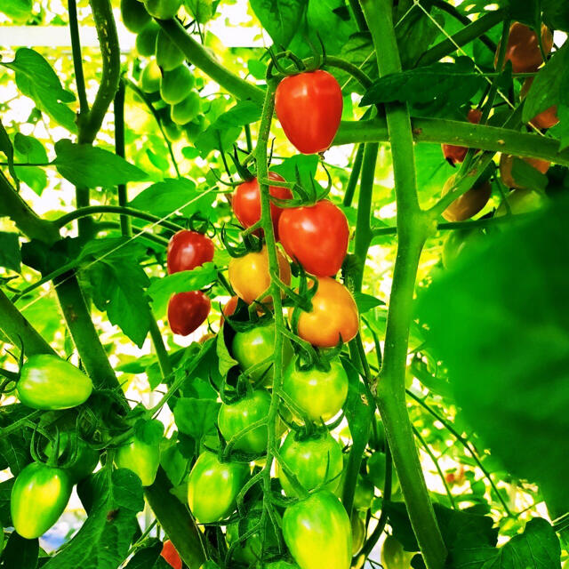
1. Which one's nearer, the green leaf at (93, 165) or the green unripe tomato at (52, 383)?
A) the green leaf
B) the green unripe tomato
B)
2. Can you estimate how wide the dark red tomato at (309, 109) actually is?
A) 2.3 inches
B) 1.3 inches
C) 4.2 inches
B)
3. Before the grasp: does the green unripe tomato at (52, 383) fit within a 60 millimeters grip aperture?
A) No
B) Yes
B)
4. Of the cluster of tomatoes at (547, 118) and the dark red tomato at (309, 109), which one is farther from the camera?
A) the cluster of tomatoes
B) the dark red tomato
A)
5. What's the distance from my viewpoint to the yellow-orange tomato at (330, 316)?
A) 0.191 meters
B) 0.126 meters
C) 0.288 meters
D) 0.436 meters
D)
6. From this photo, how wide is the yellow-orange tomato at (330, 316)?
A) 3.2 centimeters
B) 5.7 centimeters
A)
